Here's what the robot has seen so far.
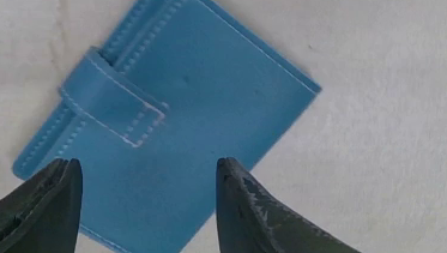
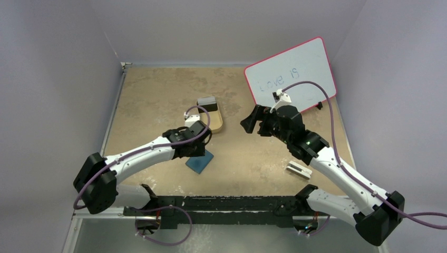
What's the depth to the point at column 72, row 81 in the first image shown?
around 19.2 cm

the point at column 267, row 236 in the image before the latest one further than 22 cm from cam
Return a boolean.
false

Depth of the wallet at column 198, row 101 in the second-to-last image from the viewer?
around 20.7 cm

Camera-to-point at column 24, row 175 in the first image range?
around 21.1 cm

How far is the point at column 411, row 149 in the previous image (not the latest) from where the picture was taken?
around 23.6 cm

